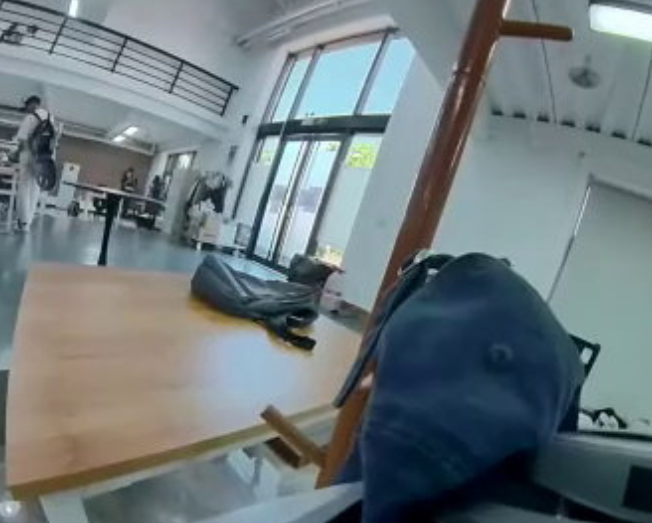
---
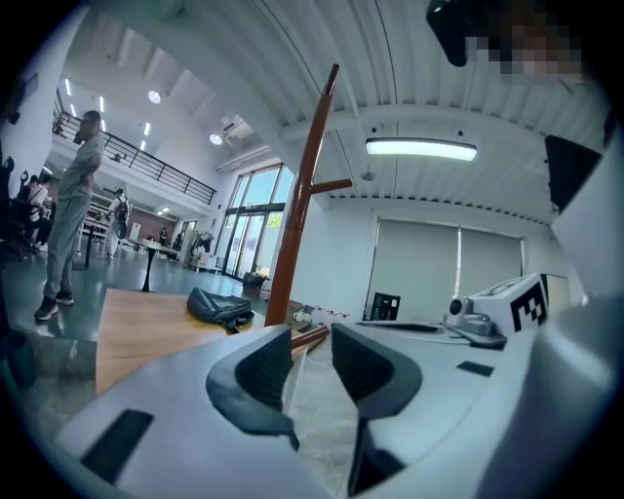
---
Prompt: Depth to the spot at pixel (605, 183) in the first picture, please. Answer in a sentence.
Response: Relative to the camera, the spot at pixel (605, 183) in the first picture sits at a depth of 217 centimetres.

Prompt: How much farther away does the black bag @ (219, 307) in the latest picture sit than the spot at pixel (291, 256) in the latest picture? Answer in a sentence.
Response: The black bag @ (219, 307) in the latest picture is more remote from the camera than the spot at pixel (291, 256) in the latest picture by 63 centimetres.

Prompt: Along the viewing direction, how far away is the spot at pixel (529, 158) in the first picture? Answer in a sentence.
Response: The spot at pixel (529, 158) in the first picture lies at roughly 259 centimetres from the camera.

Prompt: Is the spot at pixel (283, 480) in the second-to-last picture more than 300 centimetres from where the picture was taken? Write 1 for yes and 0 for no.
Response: 0

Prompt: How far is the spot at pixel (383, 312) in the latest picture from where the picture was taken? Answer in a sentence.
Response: The camera sees the spot at pixel (383, 312) in the latest picture at a depth of 198 centimetres.

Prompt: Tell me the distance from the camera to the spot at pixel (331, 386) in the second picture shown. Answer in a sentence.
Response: From the look of it, the spot at pixel (331, 386) in the second picture shown is 117 centimetres from the camera.

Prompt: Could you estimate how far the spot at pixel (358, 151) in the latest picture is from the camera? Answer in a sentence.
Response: The spot at pixel (358, 151) in the latest picture sits 182 centimetres from the camera.

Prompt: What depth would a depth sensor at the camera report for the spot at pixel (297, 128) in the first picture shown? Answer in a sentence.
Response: Seen from the camera, the spot at pixel (297, 128) in the first picture shown lies at a depth of 540 centimetres.

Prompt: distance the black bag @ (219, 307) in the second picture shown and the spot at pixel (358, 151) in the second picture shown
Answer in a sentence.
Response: The Euclidean distance from the black bag @ (219, 307) in the second picture shown to the spot at pixel (358, 151) in the second picture shown measures 241 centimetres.

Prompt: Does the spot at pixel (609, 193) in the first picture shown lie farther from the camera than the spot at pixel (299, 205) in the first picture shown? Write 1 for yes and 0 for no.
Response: 0

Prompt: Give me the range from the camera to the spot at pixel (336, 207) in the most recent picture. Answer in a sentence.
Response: The spot at pixel (336, 207) in the most recent picture has a depth from the camera of 328 centimetres.

